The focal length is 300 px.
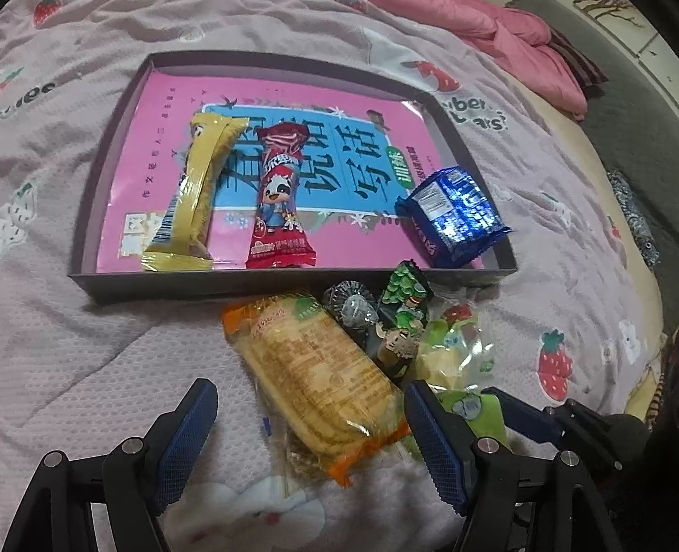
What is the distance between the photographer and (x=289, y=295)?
0.154 meters

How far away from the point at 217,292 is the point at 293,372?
0.204ft

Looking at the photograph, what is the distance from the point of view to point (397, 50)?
0.331m

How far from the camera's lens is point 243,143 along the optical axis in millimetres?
206

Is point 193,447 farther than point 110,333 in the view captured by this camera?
No

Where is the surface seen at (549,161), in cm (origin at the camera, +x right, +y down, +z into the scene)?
(36.0, -20.2, 40.2)

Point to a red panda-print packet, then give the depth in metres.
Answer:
(281, 198), 0.165 metres

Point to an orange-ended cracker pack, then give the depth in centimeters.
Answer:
[315,380], 12.1 centimeters

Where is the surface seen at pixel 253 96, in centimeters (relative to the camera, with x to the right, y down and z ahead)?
(-7.3, -16.4, 23.3)

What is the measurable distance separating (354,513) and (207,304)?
148 mm

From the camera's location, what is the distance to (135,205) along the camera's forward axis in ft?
0.513

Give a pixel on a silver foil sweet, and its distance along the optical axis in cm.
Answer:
(352, 304), 15.0 cm

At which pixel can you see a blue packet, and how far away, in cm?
[456,215], 20.4 cm

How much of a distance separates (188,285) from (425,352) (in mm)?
131

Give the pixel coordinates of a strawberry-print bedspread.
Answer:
(24,361)

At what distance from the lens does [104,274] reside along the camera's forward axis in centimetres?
11.0

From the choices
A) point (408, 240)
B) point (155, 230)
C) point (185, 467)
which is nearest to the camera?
point (185, 467)

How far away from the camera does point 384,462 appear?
152 mm

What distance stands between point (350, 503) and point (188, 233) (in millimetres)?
173

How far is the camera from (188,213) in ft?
0.460

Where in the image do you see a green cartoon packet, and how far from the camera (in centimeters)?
(401, 311), 16.5 centimeters

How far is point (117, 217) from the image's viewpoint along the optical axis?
148 mm

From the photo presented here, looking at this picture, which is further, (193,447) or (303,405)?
(303,405)
